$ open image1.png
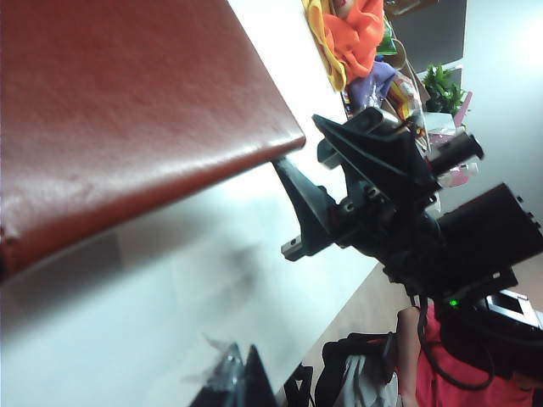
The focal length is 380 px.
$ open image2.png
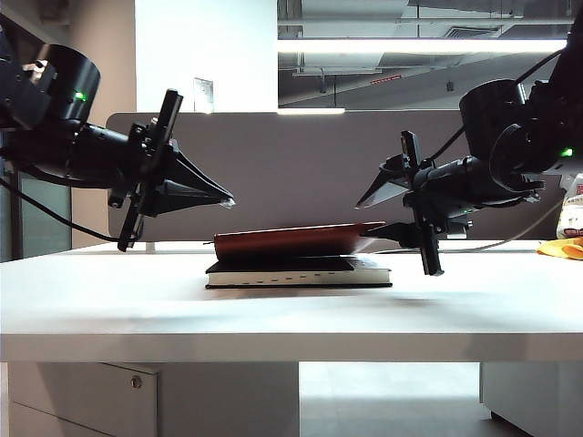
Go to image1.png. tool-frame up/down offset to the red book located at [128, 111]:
Up 37 mm.
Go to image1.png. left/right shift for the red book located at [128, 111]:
Left 52 mm.
